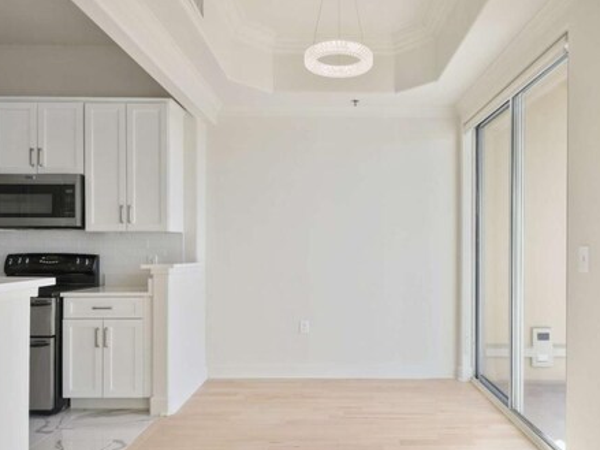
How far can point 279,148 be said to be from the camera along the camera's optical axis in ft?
14.2

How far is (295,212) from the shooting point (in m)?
4.29

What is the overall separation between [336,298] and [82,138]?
8.50ft

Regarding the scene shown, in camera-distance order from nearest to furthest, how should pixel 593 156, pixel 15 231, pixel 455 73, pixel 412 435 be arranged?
pixel 593 156
pixel 412 435
pixel 455 73
pixel 15 231

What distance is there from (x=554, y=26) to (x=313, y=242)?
2605 mm

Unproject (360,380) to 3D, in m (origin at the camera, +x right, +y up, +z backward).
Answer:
(0.58, -1.49, -4.06)

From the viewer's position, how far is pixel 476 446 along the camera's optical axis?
2643 millimetres

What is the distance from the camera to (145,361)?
3.37m

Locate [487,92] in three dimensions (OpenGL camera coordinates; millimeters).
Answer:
(1527, 1073, -3483)

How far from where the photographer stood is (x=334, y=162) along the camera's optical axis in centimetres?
429

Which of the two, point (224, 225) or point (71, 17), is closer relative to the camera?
point (71, 17)

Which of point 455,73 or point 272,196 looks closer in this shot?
point 455,73

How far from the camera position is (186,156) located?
13.4ft

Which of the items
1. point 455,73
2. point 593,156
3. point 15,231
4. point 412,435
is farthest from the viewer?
point 15,231

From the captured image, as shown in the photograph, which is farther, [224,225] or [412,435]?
[224,225]

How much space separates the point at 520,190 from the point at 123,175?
309 centimetres

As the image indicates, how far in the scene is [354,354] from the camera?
4.18 m

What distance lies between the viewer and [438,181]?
4207 mm

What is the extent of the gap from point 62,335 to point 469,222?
11.8ft

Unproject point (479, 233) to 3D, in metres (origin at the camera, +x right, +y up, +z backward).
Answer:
(1.71, -0.08, -4.01)

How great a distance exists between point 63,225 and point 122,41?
169 cm

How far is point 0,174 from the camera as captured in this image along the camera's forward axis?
3.70m

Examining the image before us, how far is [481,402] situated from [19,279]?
328 cm
